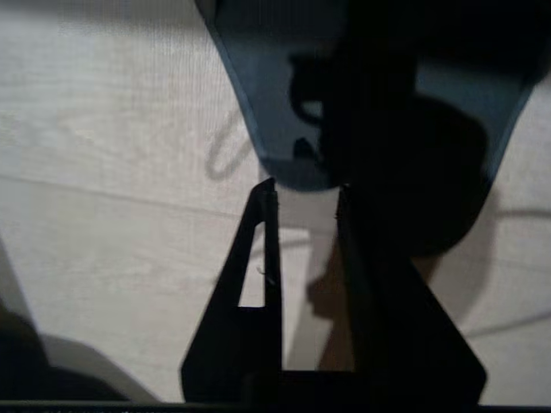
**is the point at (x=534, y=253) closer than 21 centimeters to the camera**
Nope

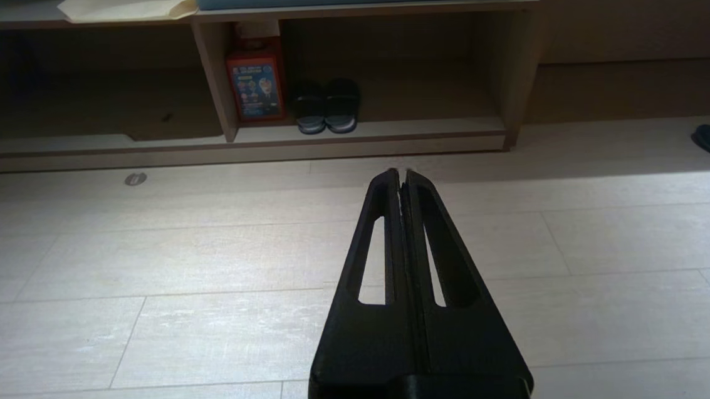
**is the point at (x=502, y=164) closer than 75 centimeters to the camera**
Nope

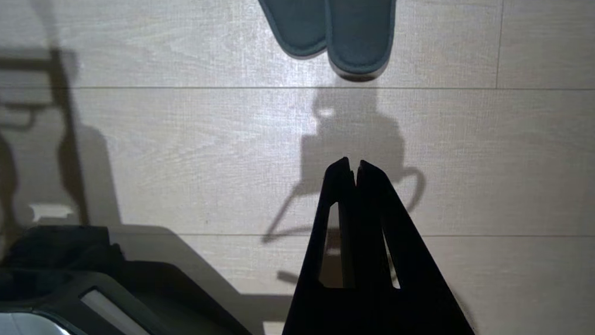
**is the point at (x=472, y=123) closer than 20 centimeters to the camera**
Nope

